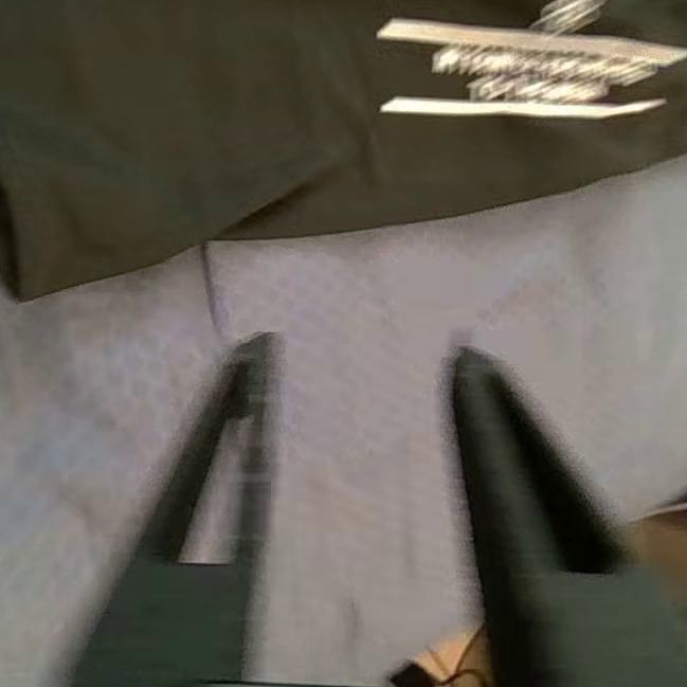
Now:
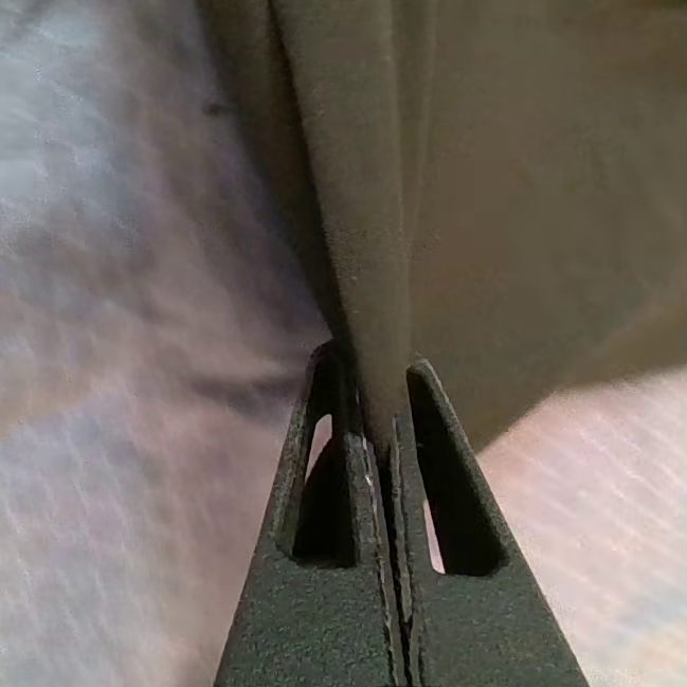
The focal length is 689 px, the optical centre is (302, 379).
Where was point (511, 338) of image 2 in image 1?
[240, 191]
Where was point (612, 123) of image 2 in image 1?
[296, 38]
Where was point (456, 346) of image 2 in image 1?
[198, 197]
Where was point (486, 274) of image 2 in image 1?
[213, 145]
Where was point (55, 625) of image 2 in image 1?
out of view
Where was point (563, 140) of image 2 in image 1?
[259, 49]
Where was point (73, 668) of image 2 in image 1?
out of view
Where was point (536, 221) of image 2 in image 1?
[247, 107]
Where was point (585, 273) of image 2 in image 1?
[292, 145]
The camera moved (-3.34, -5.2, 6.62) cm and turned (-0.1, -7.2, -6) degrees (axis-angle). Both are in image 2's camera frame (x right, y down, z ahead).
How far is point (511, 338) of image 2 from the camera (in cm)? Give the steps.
Match in image 1: (240, 191)
Lens distortion: small
Without the rotation = (240, 191) rotated by (0.1, 7.2, 6) degrees = (347, 189)
Parallax in x = 347 - 511 = -164 px
Pixels from centre = 347 - 302 = 45 px
Depth = (focal length * move right - pixels from centre * move ahead) / parallax = (689 * (-3.34) - 45 * 6.62) / (-164) = (-2301.26 - 297.9) / (-164) = -2599.16 / (-164) = 15.8 cm
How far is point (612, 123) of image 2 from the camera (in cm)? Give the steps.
Match in image 1: (296, 38)
Lens distortion: small
Without the rotation = (296, 38) rotated by (0.1, 7.2, 6) degrees = (419, 39)
Parallax in x = 419 - 612 = -193 px
Pixels from centre = 419 - 302 = 117 px
Depth = (focal length * move right - pixels from centre * move ahead) / parallax = (689 * (-3.34) - 117 * 6.62) / (-193) = (-2301.26 - 774.54) / (-193) = -3075.8 / (-193) = 15.9 cm
